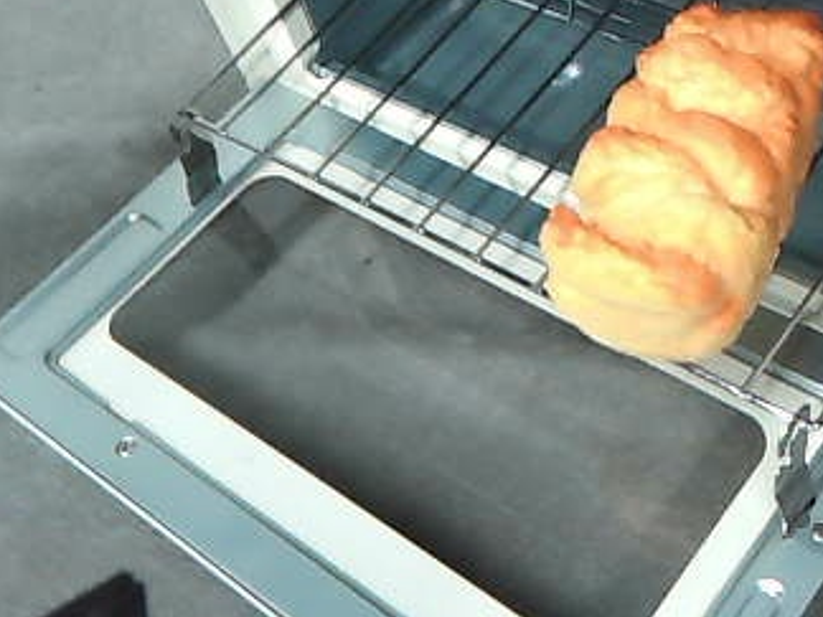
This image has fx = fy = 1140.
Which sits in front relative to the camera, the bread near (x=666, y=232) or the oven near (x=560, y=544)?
The bread

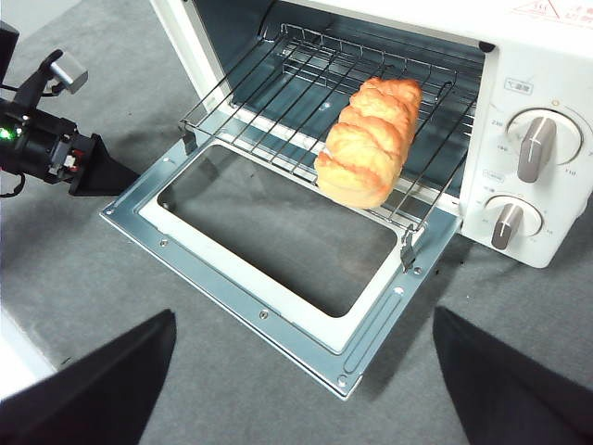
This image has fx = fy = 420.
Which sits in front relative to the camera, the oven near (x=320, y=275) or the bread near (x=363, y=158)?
The bread

